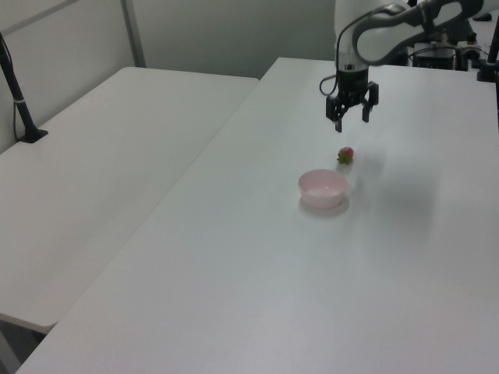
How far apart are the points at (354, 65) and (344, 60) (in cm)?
2.7
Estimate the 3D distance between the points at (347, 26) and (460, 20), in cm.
25.2
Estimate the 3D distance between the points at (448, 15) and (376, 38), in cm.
13.7
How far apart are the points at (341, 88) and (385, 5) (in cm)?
22.1
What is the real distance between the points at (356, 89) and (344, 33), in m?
0.145
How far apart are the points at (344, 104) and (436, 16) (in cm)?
34.1
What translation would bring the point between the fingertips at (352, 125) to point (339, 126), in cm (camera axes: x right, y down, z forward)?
-3.9, 0.6, -2.9
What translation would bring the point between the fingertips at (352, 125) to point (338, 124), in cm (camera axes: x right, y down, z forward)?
-4.1, 0.0, -3.2
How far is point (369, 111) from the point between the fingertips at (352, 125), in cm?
5.7
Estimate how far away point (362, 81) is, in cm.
115.2
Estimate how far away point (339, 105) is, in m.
1.224
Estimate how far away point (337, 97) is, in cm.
118.9
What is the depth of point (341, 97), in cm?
118.9
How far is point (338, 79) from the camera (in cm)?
117.8
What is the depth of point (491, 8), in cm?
88.5
